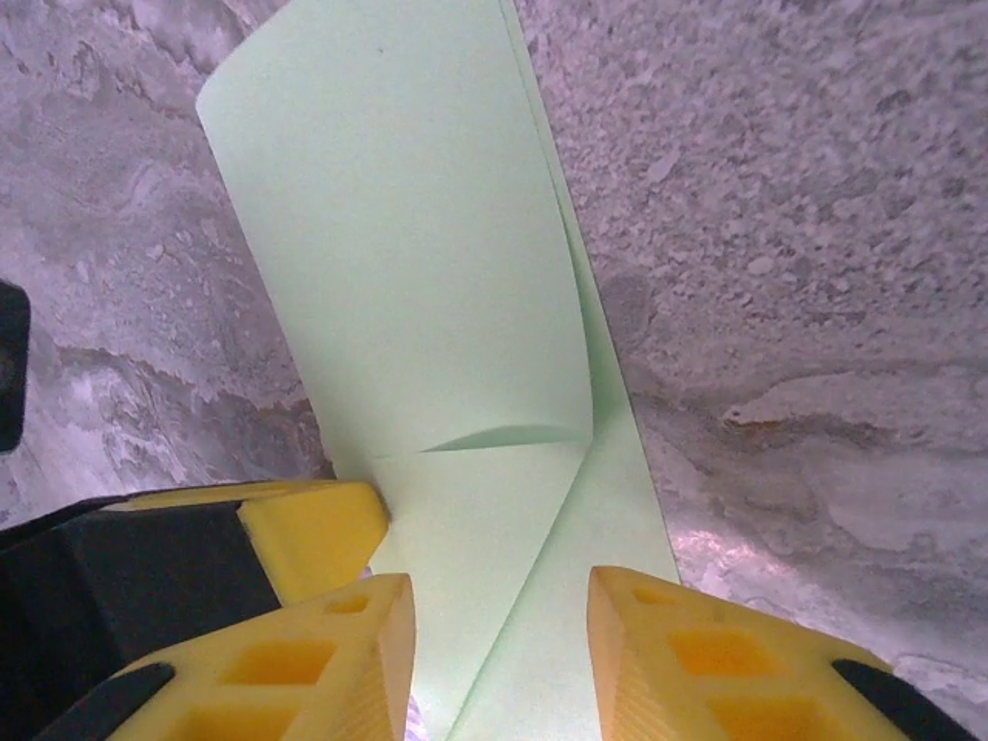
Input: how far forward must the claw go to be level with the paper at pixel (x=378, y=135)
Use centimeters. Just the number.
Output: 6.5
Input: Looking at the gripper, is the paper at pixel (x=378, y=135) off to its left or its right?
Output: left
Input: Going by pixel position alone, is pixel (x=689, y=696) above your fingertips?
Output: no
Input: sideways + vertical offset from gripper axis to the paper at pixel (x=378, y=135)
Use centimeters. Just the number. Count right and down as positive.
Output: -2.5, -6.3
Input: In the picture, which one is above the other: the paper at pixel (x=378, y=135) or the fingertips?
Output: the paper at pixel (x=378, y=135)
